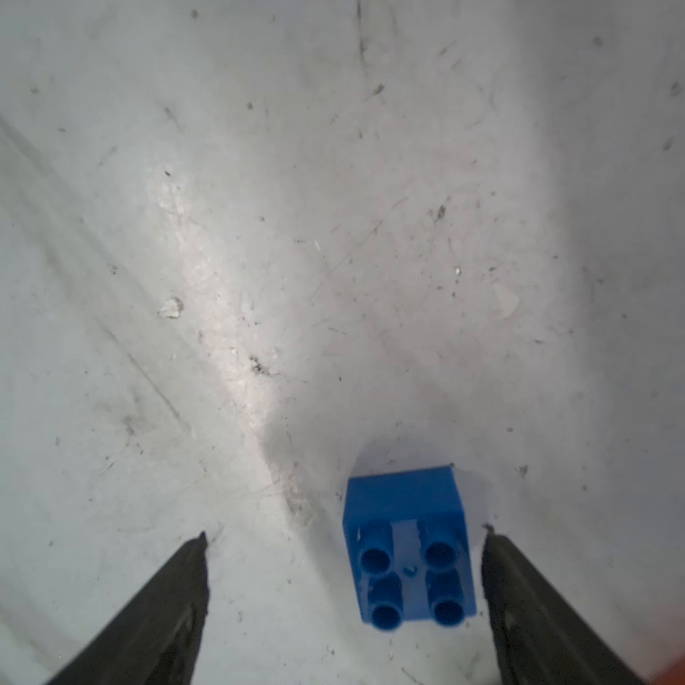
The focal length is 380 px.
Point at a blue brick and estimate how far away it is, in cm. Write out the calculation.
Location: (405, 531)
Endpoints: (350, 559), (468, 543)
Size in the image = sqrt((468 - 350)^2 + (559 - 543)^2) = 119 px
Physical size ≈ 3.1 cm
Distance = focal length * physical size / size in the image = 380 * 3.1 / 119 = 9.9 cm
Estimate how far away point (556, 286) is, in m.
0.10
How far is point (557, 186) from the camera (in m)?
0.10
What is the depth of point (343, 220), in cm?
10.2
